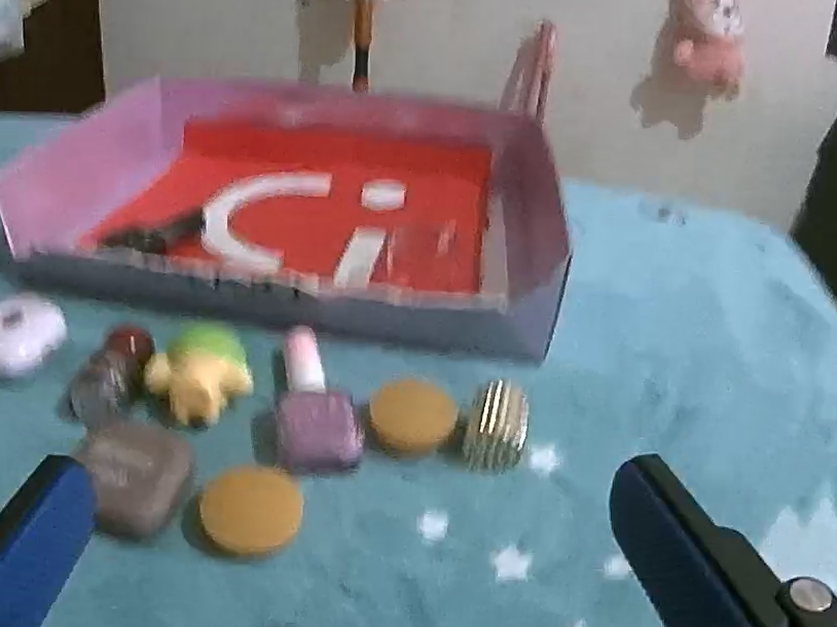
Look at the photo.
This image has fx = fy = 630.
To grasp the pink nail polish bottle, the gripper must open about 3.0 cm.
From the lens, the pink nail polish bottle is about 25.1 cm away.
